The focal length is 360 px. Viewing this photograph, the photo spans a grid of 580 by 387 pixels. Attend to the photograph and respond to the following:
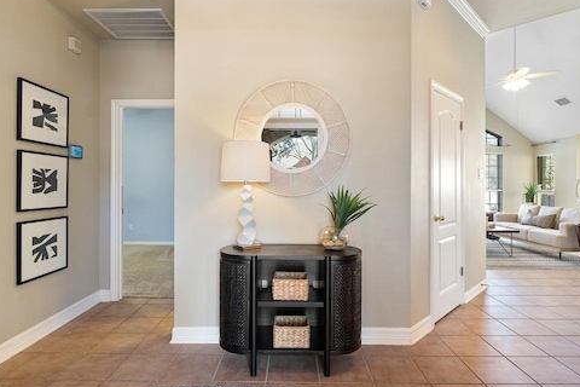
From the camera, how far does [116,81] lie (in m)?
3.64

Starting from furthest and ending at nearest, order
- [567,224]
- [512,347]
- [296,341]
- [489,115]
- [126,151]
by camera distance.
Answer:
[489,115]
[126,151]
[567,224]
[512,347]
[296,341]

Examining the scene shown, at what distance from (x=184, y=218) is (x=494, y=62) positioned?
24.1ft

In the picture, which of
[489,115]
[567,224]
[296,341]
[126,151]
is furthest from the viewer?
[489,115]

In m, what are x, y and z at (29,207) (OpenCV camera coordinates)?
(-1.93, 0.10, 2.68)

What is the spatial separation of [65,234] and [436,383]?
120 inches

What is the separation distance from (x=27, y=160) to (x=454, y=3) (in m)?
3.86

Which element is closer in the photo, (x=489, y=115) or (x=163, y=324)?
(x=163, y=324)

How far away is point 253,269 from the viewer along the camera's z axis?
233 cm

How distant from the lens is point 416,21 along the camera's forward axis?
9.19 ft

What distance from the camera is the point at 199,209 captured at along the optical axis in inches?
108

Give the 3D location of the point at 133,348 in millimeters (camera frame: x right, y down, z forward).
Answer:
(-1136, 1123, 2650)

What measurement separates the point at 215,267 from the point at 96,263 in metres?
1.62

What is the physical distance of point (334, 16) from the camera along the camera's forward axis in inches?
107

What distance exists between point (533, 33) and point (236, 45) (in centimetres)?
568

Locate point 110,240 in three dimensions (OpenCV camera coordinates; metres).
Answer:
(-1.82, 0.47, 3.68)

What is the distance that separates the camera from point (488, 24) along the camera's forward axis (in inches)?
156

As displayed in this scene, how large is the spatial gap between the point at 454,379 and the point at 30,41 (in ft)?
12.4

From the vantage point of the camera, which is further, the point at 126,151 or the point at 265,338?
the point at 126,151

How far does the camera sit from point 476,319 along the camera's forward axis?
3280 mm

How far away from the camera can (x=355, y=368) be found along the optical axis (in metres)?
2.40

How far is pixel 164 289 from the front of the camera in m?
4.14
